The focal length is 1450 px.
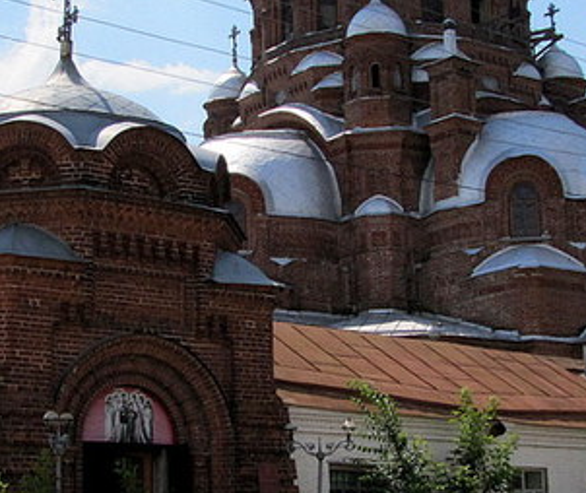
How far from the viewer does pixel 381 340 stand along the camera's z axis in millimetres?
25800

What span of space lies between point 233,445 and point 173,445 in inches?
29.8

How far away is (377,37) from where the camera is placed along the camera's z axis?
39308 millimetres

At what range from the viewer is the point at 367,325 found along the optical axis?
35.9 m

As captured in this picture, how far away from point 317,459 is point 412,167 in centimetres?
2011

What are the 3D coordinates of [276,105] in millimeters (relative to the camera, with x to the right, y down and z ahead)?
(-482, -4073, 42088)

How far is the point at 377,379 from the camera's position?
23.0 metres

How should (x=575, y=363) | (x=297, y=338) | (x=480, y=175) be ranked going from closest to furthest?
1. (x=297, y=338)
2. (x=575, y=363)
3. (x=480, y=175)

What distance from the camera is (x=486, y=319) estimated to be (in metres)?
36.0

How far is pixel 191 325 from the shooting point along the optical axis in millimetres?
17905

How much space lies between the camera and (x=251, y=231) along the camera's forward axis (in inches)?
1482

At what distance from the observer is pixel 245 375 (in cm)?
1825

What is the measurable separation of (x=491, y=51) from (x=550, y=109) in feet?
7.85

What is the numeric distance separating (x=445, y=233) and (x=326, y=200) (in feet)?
10.9

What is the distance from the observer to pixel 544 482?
23.2 meters

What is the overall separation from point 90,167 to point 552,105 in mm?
27209

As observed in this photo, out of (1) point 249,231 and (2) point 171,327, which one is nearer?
(2) point 171,327

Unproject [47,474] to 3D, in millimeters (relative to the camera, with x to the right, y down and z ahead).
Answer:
(-2702, 2510, 15839)

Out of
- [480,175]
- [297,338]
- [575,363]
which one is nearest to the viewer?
[297,338]

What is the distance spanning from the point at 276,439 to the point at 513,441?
372 centimetres

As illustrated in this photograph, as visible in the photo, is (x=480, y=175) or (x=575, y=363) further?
(x=480, y=175)

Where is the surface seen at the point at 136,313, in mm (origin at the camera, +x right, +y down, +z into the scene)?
(-1892, 811, 17493)

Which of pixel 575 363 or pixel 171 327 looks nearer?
pixel 171 327
